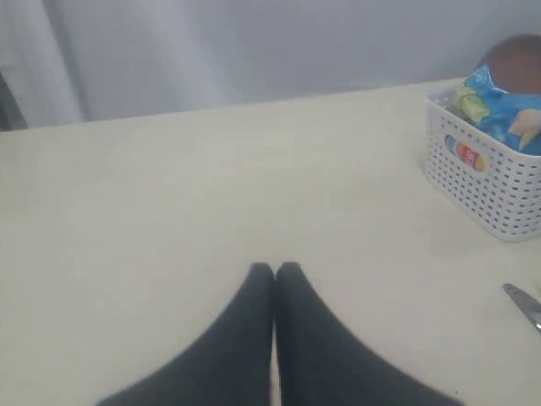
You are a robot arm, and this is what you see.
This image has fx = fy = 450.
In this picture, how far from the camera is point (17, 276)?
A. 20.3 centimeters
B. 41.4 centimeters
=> B
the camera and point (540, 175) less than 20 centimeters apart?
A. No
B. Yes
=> A
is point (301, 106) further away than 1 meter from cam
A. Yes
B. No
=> B
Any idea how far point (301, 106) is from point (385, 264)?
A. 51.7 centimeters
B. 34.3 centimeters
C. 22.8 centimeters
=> B
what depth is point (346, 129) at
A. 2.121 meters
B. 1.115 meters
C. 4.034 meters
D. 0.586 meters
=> D
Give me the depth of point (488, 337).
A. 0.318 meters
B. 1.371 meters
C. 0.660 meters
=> A
